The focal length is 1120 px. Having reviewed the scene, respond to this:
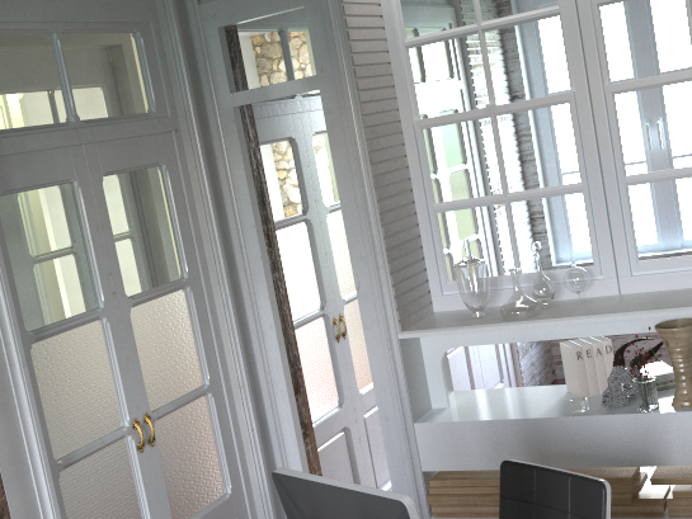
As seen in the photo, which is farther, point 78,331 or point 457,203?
point 457,203

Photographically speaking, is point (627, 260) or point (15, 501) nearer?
point (15, 501)

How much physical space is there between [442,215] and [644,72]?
918 mm

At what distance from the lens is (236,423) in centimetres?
434

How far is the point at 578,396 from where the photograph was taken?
4.13 metres

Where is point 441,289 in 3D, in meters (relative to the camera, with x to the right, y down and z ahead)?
(0.37, 0.12, 4.40)

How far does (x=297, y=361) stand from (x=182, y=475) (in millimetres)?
778

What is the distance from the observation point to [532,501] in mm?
3274

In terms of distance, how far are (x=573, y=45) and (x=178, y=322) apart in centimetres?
173

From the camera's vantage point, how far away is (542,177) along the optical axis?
418 centimetres

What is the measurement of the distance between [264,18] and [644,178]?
59.0 inches

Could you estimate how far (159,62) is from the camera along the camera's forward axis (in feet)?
13.6

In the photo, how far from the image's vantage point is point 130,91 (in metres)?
4.02

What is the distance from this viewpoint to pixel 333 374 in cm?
514

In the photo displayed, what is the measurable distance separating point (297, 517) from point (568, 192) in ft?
6.45

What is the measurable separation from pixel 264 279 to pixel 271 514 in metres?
0.92

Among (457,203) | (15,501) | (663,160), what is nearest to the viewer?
(15,501)

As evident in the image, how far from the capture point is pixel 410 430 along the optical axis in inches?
165

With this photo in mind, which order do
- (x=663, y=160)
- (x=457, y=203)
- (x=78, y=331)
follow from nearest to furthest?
(x=78, y=331) → (x=663, y=160) → (x=457, y=203)

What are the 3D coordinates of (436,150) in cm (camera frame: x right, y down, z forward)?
(35, -42, 434)

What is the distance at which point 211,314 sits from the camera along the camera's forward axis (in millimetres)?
4269

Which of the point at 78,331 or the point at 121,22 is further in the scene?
the point at 121,22

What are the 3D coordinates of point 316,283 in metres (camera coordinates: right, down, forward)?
(-0.13, 0.11, 5.09)
